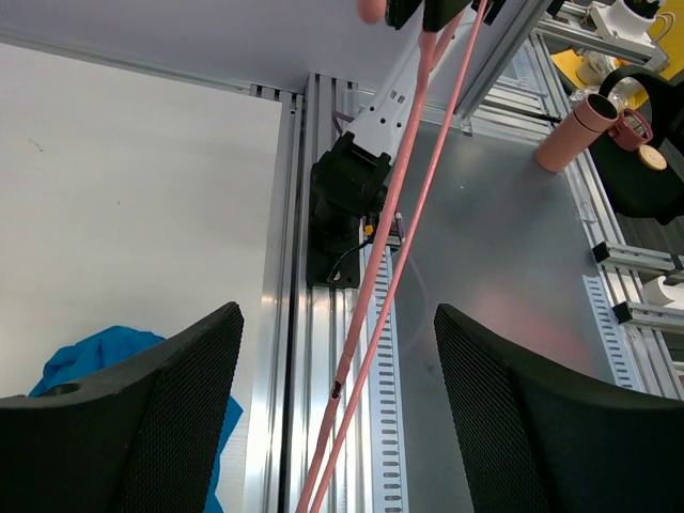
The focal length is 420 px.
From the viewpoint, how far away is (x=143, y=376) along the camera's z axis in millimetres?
82

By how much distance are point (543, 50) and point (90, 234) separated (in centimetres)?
106.0

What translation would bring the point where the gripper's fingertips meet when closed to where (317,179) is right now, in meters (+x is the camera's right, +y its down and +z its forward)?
(-0.027, -0.109, 0.313)

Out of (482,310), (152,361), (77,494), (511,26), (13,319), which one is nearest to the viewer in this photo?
(77,494)

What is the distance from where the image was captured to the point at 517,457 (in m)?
0.082

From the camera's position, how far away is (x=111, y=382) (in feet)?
0.258

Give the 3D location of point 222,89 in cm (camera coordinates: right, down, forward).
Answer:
(-20.0, -28.3, 68.4)

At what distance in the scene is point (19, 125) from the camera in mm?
529

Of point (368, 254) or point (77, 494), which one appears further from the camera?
point (368, 254)

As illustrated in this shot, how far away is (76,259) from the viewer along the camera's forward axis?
1.531ft

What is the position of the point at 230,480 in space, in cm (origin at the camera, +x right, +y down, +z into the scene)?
(-11.1, 21.5, 40.3)

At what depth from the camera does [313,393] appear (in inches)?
18.34

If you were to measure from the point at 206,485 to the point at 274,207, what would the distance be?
0.486 m

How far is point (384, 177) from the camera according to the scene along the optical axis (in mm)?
455

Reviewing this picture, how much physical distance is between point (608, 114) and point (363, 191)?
0.519m

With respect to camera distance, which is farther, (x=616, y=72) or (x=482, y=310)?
(x=616, y=72)

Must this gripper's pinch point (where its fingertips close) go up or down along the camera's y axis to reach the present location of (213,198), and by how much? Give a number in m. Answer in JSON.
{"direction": "up", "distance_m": 0.102}

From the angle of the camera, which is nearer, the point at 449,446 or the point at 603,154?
the point at 449,446

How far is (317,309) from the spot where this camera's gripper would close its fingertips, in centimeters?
37.3

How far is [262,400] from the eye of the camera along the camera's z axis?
17.71 inches

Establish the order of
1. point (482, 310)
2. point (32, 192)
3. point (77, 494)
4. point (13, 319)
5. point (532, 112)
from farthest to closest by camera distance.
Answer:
point (532, 112) → point (482, 310) → point (32, 192) → point (13, 319) → point (77, 494)

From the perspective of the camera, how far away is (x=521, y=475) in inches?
3.17

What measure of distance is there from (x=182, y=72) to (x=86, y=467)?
0.742m

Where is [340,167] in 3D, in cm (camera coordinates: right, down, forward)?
(-0.4, -10.1, 45.4)

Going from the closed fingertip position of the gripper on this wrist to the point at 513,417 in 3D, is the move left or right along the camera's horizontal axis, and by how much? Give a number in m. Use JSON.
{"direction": "right", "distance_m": 0.036}

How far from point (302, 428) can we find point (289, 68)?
1.912 ft

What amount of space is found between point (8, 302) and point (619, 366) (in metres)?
0.780
